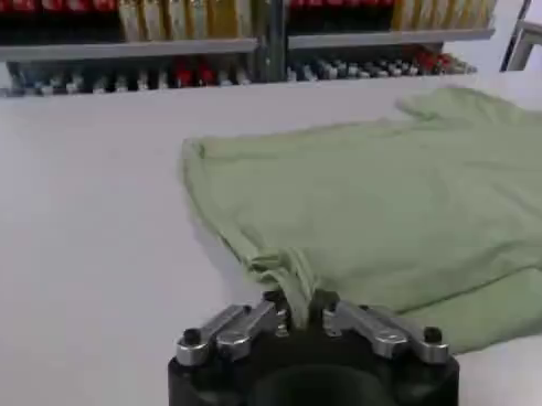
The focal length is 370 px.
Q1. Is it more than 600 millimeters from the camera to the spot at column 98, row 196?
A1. no

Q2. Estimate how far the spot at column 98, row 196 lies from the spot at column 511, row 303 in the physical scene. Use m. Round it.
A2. ~0.36 meters

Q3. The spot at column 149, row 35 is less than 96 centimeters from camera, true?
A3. no

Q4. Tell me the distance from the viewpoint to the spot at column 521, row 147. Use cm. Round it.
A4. The depth is 44 centimeters.

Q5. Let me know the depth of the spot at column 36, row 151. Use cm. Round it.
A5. About 44 centimeters.

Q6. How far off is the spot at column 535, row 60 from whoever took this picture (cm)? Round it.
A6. The depth is 238 centimeters.

